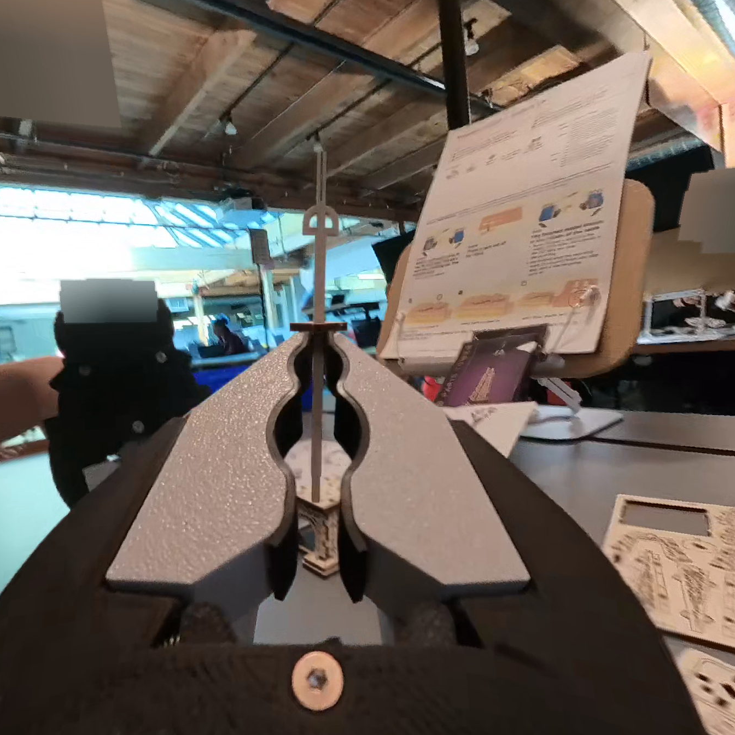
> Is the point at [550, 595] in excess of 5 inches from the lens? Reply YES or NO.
NO
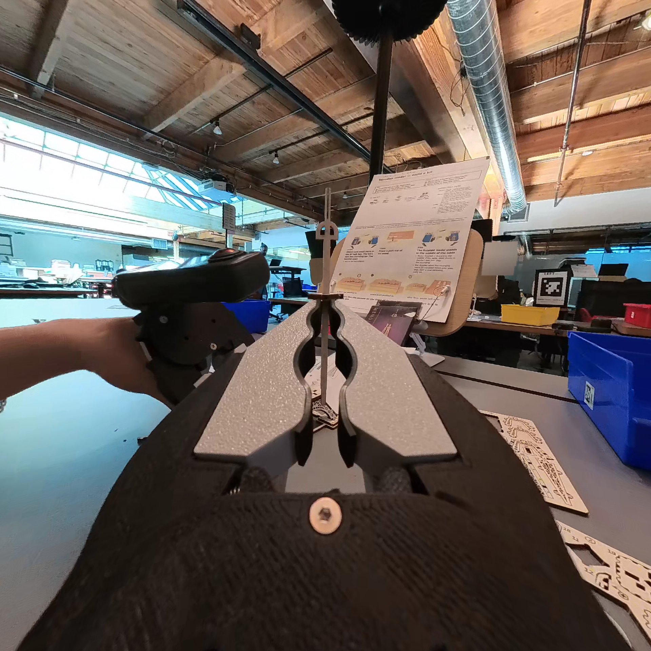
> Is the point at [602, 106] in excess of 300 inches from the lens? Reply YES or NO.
NO
